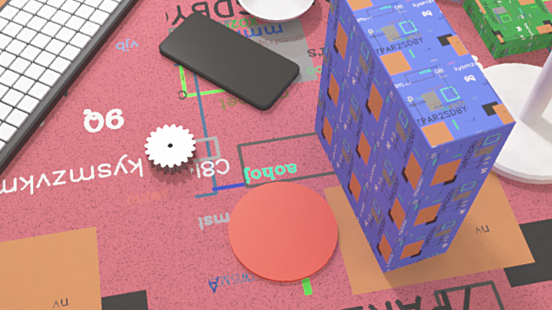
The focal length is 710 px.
Operator: Taking 100 centimetres as the threshold, is point (x=389, y=241) beyond it from the camera? Answer yes or no.
Robot: no
Operator: What is the direct line distance between the box near (x=404, y=114) and the gear near (x=170, y=150)?
Robot: 27.4 centimetres
Operator: Give the depth of the gear near (x=170, y=150) relative to the camera.
Robot: 68.3 centimetres
Operator: Find the distance between the box near (x=404, y=114) and the camera.
Robot: 48.7 centimetres
Operator: Is it the case that the phone near (x=230, y=61) is closer to the camera than point (x=450, y=250)? Answer yes or no.
Robot: no
Operator: How far from the camera would you say point (x=36, y=38) is?
Robot: 75.3 centimetres
Operator: In the actual world, point (x=320, y=138) is how far from the phone near (x=230, y=61)?
Robot: 13.5 centimetres
Operator: So how far away from us is point (x=320, y=138) in this picture?
Robot: 70.6 centimetres
